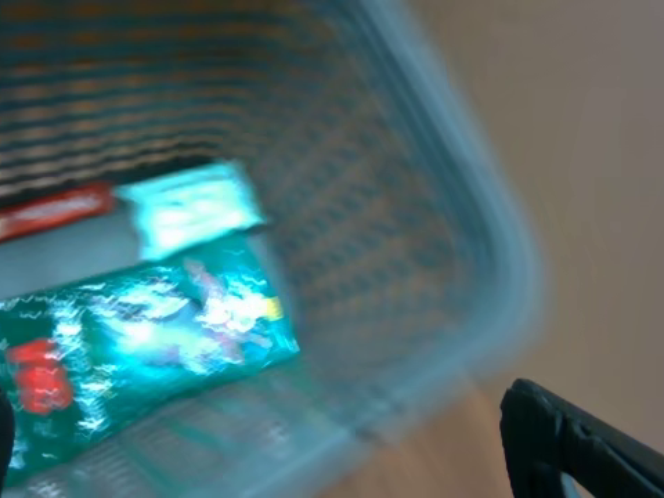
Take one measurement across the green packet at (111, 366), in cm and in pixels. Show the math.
Actual size ~ 12.8 cm
Edges: (73, 283), (136, 419)
Size in the image = sqrt((136 - 73)**2 + (419 - 283)**2) = 150 px
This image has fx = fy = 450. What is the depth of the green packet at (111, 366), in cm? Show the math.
Distance = focal length * actual size / size in the image = 450 * 12.8 / 150 = 38.4 cm
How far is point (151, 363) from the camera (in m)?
0.388
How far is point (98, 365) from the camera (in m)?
0.373
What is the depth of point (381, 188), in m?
0.348
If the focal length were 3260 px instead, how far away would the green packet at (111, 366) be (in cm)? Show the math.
Distance = focal length * actual size / size in the image = 3260 * 12.8 / 150 = 278.2 cm
